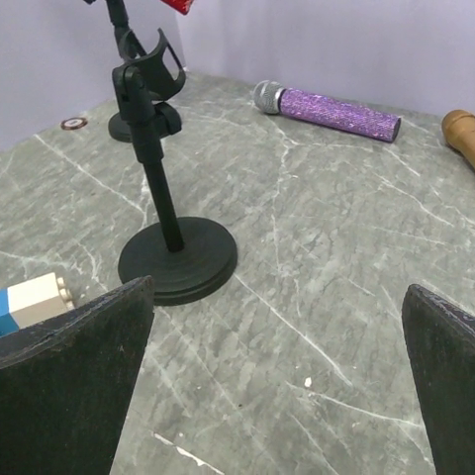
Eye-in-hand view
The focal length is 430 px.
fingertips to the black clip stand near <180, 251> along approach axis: 0.169m
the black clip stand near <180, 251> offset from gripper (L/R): 0.105m left
